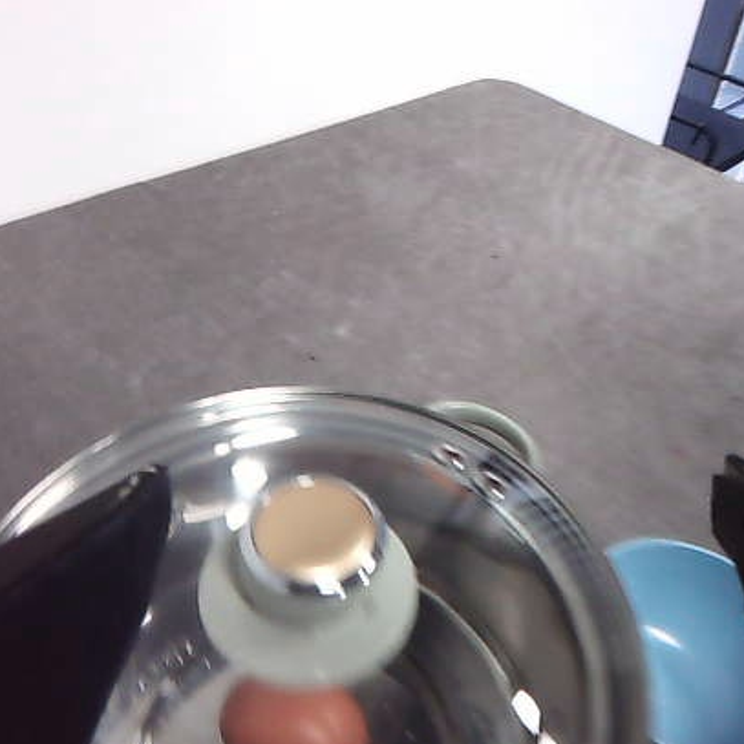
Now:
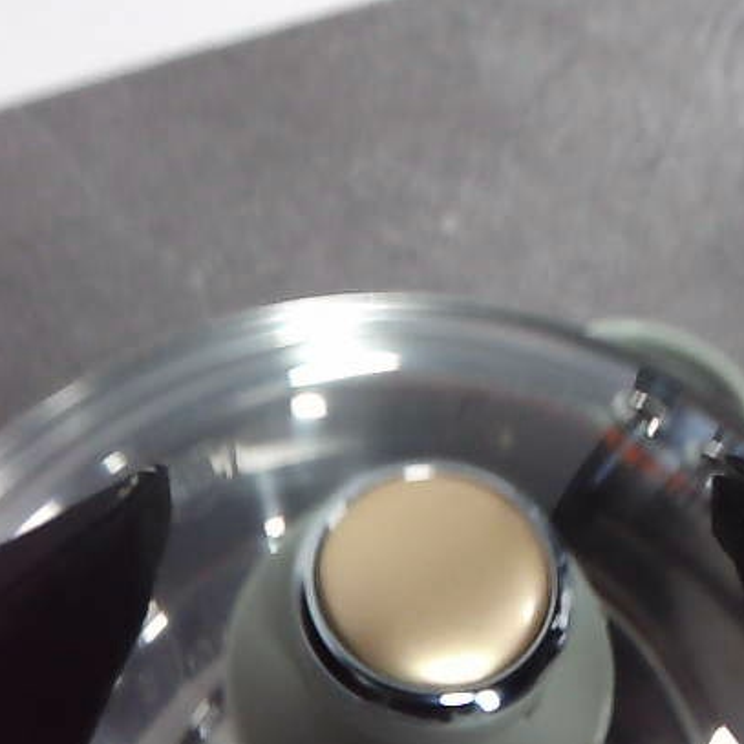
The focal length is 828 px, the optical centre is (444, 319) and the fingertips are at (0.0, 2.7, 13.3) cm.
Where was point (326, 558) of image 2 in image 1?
[256, 525]
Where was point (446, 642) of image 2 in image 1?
[318, 563]
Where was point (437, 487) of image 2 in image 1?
[317, 490]
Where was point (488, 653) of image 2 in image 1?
[339, 568]
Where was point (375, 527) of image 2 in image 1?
[283, 510]
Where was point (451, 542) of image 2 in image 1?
[323, 517]
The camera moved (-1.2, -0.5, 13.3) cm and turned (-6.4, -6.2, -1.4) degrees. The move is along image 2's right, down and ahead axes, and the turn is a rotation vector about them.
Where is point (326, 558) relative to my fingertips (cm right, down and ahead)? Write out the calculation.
In image 1: (256, 525)
Lens distortion: small
Without the rotation = (256, 525) rotated by (6.4, 6.2, 1.4) degrees = (348, 423)
Disparity in y = 423 - 558 = -135 px
Pixels from centre = 423 - 319 = 104 px
Depth = (focal length * move down - pixels from centre * move ahead) / disparity = (828 * (-0.5) - 104 * 13.3) / (-135) = (-414 - 1383.2) / (-135) = -1797.2 / (-135) = 13.3 cm
Right of the camera = (x - centre x) * depth / focal length = (326 - 444) * 13.3 / 828 = -1.9 cm
Down from the camera = (y - centre y) * depth / focal length = (558 - 319) * 13.3 / 828 = 3.8 cm
From the fingertips = (right, down, depth) - fingertips = (-1.9, 3.8, 13.3) - (0.0, 2.7, 13.3) = (-1.9, 1.1, 0.0) cm
Would the fingertips close on that exact spot? maybe
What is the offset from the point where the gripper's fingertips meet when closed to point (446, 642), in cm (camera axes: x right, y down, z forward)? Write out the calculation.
In image 1: (318, 563)
Lens distortion: small
Without the rotation = (318, 563) rotated by (6.4, 6.2, 1.4) degrees = (406, 461)
Disparity in y = 461 - 642 = -181 px
Pixels from centre = 461 - 319 = 142 px
Depth = (focal length * move down - pixels from centre * move ahead) / disparity = (828 * (-0.5) - 142 * 13.3) / (-181) = (-414 - 1888.6) / (-181) = -2302.6 / (-181) = 12.7 cm
Right of the camera = (x - centre x) * depth / focal length = (446 - 444) * 12.7 / 828 = 0.0 cm
Down from the camera = (y - centre y) * depth / focal length = (642 - 319) * 12.7 / 828 = 5.0 cm
From the fingertips = (right, down, depth) - fingertips = (0.0, 5.0, 12.7) - (0.0, 2.7, 13.3) = (0.0, 2.3, -0.6) cm
Would the fingertips close on that exact spot? no
